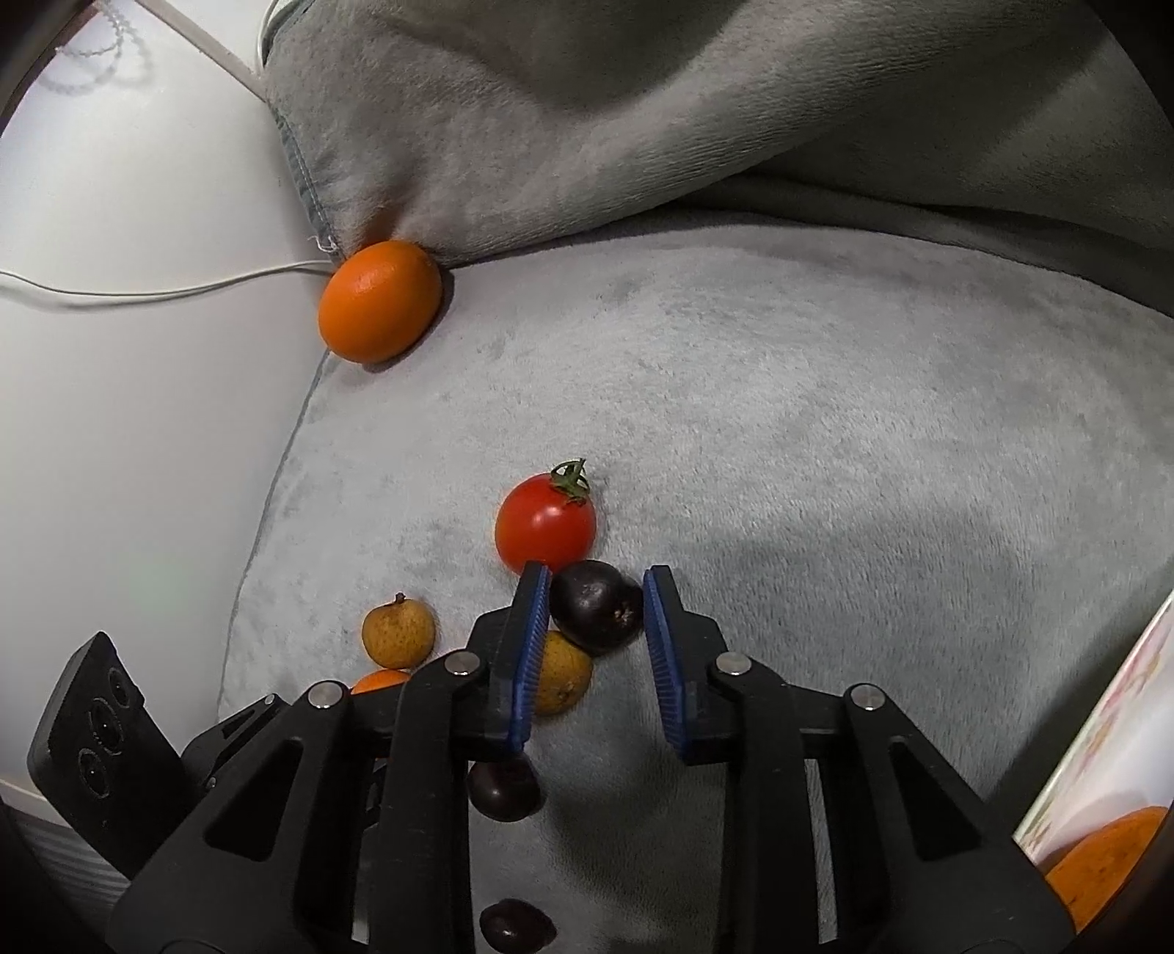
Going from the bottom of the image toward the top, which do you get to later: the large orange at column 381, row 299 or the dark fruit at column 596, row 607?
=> The large orange
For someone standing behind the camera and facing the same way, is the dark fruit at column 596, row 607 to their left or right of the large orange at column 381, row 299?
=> Right
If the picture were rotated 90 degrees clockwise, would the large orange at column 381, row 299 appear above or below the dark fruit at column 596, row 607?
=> Above
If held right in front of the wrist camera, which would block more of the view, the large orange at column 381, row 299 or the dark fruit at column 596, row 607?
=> The large orange
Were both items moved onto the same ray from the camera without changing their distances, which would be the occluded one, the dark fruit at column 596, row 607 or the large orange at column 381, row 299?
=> The large orange
